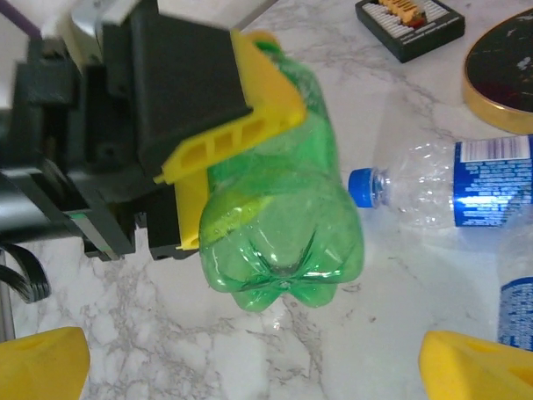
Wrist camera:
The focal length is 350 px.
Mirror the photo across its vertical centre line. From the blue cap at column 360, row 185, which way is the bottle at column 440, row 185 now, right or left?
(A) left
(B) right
A
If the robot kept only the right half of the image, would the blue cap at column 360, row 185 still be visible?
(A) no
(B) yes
B
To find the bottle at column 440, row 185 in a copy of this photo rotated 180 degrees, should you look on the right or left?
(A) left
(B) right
A
